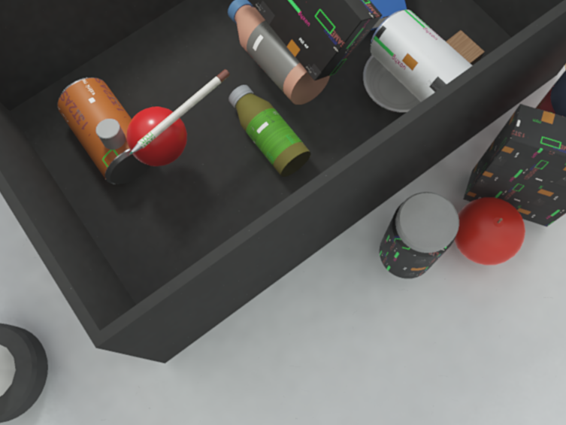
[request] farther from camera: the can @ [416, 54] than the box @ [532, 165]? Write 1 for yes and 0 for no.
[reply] 1
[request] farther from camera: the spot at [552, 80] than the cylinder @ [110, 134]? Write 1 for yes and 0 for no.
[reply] 1
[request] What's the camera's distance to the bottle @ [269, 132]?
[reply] It's about 67.3 centimeters away.
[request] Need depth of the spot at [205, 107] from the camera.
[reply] Maybe 73.6 centimeters.
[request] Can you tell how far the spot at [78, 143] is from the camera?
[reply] Its depth is about 72.9 centimeters.
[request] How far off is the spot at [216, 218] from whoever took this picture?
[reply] That's 69.0 centimeters.
